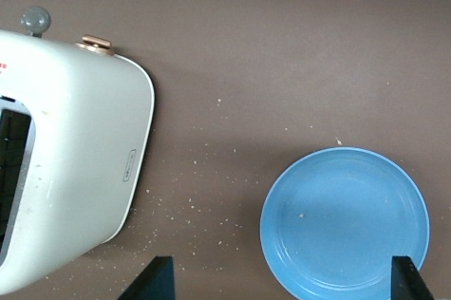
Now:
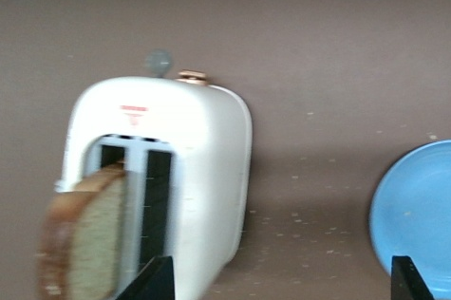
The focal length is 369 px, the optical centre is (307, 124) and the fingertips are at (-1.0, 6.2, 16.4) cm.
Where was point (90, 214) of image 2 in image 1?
out of view
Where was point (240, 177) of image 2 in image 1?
[132, 153]
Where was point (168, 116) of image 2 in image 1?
[29, 76]
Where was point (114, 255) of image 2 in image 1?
out of view
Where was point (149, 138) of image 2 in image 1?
[6, 96]
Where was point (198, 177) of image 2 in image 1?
[52, 144]
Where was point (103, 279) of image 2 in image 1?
out of view
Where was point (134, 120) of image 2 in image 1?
out of view
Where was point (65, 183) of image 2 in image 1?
out of view
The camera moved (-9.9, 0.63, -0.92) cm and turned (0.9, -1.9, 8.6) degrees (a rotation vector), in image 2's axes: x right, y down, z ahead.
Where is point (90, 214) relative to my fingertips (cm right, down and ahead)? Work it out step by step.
Same point in image 1: out of view, so can't triangulate
Estimated depth ≈ 27.0 cm
Right of the camera ≈ -16.0 cm
Down from the camera ≈ 6.7 cm
From the fingertips = (right, down, depth) - fingertips = (-16.0, 6.7, 27.0) - (-1.0, 6.2, 16.4) = (-15.0, 0.5, 10.6) cm
Would closing now pinch that exact spot? no
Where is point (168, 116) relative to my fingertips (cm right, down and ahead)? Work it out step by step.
Same point in image 1: (29, 76)
Lens distortion: small
Without the rotation = (29, 76) rotated by (-0.9, 1.9, -8.6) degrees = (44, 123)
Shift in x = 44 - 168 = -124 px
Pixels from centre = 44 - 307 = -263 px
Depth = (focal length · move right - pixels from centre · move ahead) / shift = (369 · (-9.9) - (-263) · (-0.92)) / (-124) = (-3653.1 - 241.96) / (-124) = -3895.06 / (-124) = 31.4 cm
Right of the camera = (x - centre x) · depth / focal length = (168 - 307) · 31.4 / 369 = -11.8 cm
Down from the camera = (y - centre y) · depth / focal length = (116 - 124) · 31.4 / 369 = -0.7 cm
From the fingertips = (right, down, depth) - fingertips = (-11.8, -0.7, 31.4) - (-1.0, 6.2, 16.4) = (-10.8, -6.9, 15.0) cm
Would closing now pinch that exact spot? no
